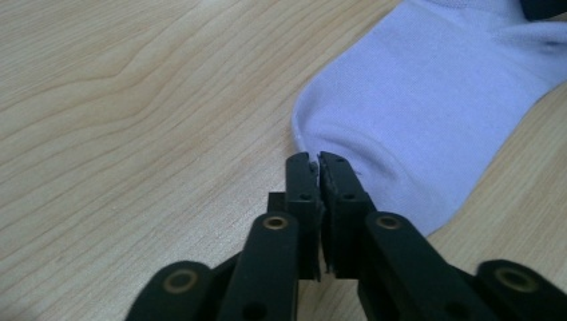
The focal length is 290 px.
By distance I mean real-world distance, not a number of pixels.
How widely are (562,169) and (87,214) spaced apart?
0.20m

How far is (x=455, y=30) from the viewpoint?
0.15 m

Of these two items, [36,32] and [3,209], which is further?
[36,32]

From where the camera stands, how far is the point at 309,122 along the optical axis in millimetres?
115

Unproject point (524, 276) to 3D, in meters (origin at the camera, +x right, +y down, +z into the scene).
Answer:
(0.047, 0.022, 0.056)

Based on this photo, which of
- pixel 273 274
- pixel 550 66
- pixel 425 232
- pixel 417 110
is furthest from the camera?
pixel 550 66

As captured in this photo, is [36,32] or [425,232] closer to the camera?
[425,232]

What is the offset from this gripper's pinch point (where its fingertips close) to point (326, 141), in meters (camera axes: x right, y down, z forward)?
(0.012, -0.003, 0.005)

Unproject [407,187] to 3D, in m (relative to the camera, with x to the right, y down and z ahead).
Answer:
(0.043, 0.009, 0.101)

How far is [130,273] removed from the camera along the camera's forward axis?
0.338 feet

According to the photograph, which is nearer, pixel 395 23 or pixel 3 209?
pixel 3 209

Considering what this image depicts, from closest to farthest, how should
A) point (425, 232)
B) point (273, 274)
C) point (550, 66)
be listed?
point (273, 274) < point (425, 232) < point (550, 66)

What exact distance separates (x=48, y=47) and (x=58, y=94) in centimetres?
2.9

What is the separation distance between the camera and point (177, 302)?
5.2 centimetres

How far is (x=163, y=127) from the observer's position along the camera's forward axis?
12.6 centimetres

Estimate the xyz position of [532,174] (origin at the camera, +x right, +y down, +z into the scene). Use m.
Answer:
(0.110, 0.006, 0.127)

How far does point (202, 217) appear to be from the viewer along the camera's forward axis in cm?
11.2

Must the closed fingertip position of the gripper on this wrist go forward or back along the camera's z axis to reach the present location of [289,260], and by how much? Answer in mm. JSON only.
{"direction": "back", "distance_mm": 48}

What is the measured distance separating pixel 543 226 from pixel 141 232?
0.525 feet

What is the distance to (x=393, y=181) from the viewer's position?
0.334 ft

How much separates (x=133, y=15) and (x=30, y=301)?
0.13 metres

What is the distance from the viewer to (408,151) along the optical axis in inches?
4.39

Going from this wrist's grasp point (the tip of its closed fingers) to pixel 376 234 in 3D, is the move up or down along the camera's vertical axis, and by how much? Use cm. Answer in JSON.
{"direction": "down", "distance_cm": 2.2}

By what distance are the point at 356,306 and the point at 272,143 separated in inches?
2.79

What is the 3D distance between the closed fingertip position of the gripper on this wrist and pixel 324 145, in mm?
11

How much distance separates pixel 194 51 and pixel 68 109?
61 millimetres

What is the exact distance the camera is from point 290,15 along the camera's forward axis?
0.511 feet
